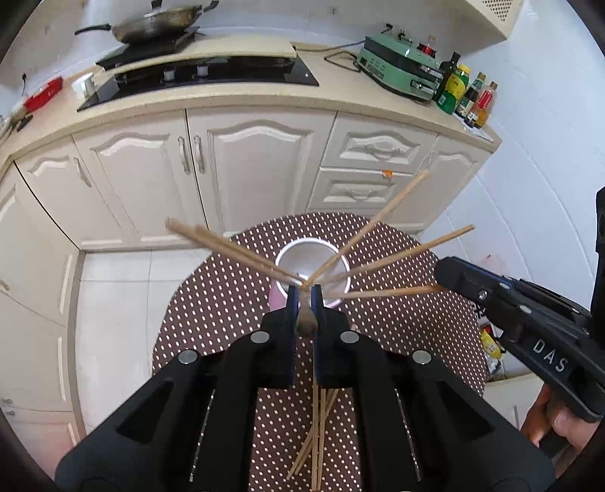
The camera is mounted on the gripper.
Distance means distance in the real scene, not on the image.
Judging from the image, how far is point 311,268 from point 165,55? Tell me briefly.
Roughly 65.3 cm.

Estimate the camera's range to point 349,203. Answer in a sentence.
Its depth is about 92.9 cm.

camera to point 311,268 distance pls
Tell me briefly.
26.8 cm, roughly.

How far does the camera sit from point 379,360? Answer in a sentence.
The camera is 6.3 cm from point 379,360.

